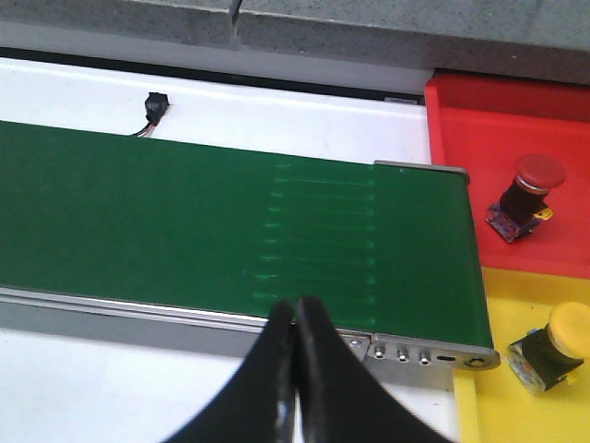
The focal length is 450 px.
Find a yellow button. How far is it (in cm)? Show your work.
Position in the image: (570, 317)
Edges: (569, 303), (569, 355)
Size in the image = 355 − 303 = 52 px
True size ≈ 3.4 cm
Distance = focal length × true size ÷ size in the image = 450 × 3.4 ÷ 52 = 29.4 cm
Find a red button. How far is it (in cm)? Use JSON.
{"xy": [541, 171], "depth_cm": 36.7}
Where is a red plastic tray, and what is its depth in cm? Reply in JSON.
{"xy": [486, 120], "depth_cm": 52.3}
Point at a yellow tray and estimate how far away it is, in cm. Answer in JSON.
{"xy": [499, 411], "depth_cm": 32.4}
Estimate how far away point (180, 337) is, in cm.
32.5
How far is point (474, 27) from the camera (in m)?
0.468
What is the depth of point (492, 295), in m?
0.380
